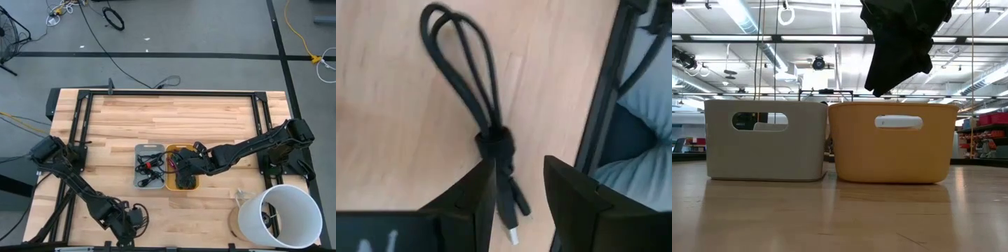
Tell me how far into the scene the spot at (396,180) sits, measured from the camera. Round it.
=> 13 centimeters.
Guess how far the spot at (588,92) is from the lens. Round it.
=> Depth: 17 centimeters.
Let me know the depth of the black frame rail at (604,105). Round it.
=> 17 centimeters from the camera.
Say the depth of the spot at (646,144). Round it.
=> Roughly 53 centimeters.
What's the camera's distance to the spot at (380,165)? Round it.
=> Somewhere near 12 centimeters.
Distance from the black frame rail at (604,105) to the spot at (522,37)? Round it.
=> Straight line: 8 centimeters.
